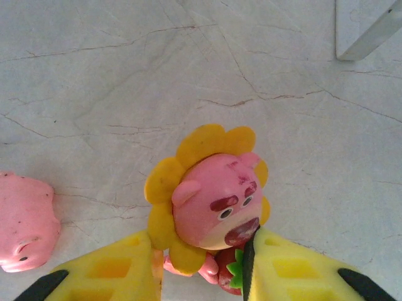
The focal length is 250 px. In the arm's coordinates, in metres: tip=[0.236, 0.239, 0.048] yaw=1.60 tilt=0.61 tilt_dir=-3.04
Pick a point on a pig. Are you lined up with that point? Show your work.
Pig: pixel (26, 226)
Going straight down, the gripper lands at: (202, 244)
Error right in the image ≈ -0.082 m
Error up in the image ≈ 0.004 m
Image right, in the arm's axes = (cos(yaw), sin(yaw)) = (cos(1.60), sin(1.60)) = (-0.029, 1.000)
Image up, in the arm's axes = (-sin(yaw), cos(yaw)) = (-1.000, -0.029)
Move = error right · image right + error up · image up = -0.082 · (-0.029, 1.000) + 0.004 · (-1.000, -0.029) = (-0.002, -0.082) m
New position = tip + move = (0.236, 0.239) + (-0.002, -0.082) = (0.234, 0.157) m
Length of the move = √((-0.002)² + (-0.082)²) = 0.082 m
Lined up (within 0.02 m)? 0.082 ≥ 0.02, so no
